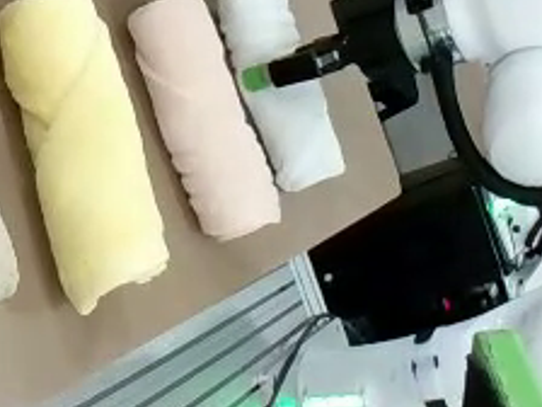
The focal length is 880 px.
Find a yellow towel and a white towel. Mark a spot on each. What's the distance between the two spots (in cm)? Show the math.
Yellow towel: pixel (59, 59), depth ≈ 58.5 cm
White towel: pixel (291, 115), depth ≈ 87.0 cm
Offset in the image plane ≈ 18.6 cm
Depth offset = 87.0 − 58.5 = 28.5 cm
Distance = √(offset in the image plane² + depth offset²) = √(18.6² + 28.5²) = 34.0 cm
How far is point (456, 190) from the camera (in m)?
1.956
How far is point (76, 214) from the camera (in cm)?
57.1
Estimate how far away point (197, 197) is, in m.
0.756
